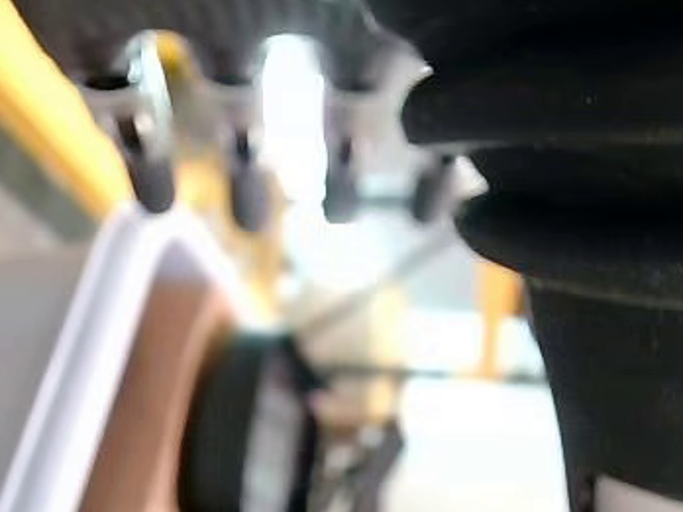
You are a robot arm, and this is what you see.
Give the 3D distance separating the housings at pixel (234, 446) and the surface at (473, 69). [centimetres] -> 26.9 cm
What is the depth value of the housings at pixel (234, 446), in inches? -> 11.7 in
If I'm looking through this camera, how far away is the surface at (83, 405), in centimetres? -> 26.3 cm
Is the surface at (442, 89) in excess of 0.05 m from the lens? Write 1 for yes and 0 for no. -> 1
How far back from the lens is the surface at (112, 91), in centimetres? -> 10.3 cm
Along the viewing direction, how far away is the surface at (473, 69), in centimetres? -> 6.7 cm
